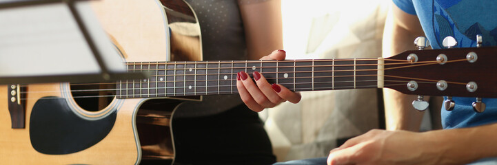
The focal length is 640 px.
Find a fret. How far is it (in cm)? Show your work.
Location: (145, 81)
Edge pixels: (145, 63), (145, 97)
Size in pixels = 97 - 63 = 34 px
Physical size ~ 5.6 cm
Distance from the camera = focal length * physical size / size in pixels = 640 * 5.6 / 34 = 105.4 cm
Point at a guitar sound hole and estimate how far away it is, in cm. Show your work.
Location: (93, 95)
Edge pixels: (72, 95), (115, 94)
Size in pixels = sqrt((115 - 72)**2 + (95 - 94)**2) = 43 px
Physical size ~ 7.5 cm
Distance from the camera = focal length * physical size / size in pixels = 640 * 7.5 / 43 = 111.6 cm
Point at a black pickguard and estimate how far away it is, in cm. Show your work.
Location: (65, 128)
Edge pixels: (29, 124), (109, 131)
Size in pixels = sqrt((109 - 29)**2 + (131 - 124)**2) = 80 px
Physical size ~ 14.2 cm
Distance from the camera = focal length * physical size / size in pixels = 640 * 14.2 / 80 = 113.6 cm
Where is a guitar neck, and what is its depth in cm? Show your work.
Location: (228, 71)
Edge pixels: (118, 83), (377, 71)
Size in pixels = sqrt((377 - 118)**2 + (83 - 71)**2) = 259 px
Physical size ~ 40.3 cm
Distance from the camera = focal length * physical size / size in pixels = 640 * 40.3 / 259 = 99.6 cm
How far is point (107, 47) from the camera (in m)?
0.717
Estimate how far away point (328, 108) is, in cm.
131.7
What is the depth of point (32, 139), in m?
1.142
